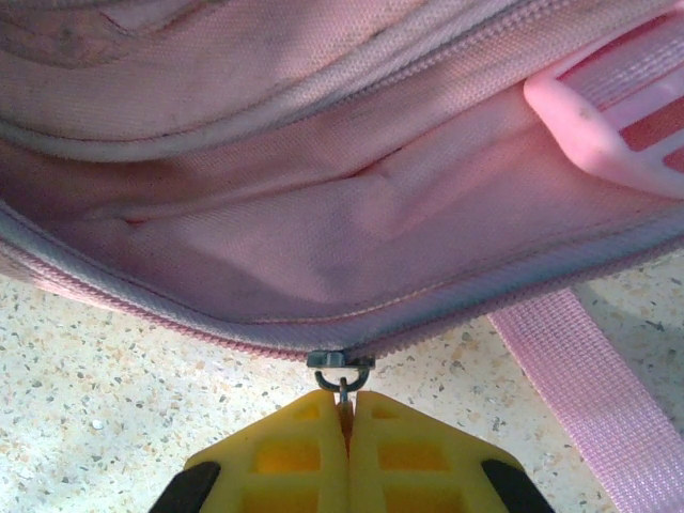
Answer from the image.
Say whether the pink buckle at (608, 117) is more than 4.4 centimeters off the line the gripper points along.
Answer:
yep
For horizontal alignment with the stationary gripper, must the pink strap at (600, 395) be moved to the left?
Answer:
yep
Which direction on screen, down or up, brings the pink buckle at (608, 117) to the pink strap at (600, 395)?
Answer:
down
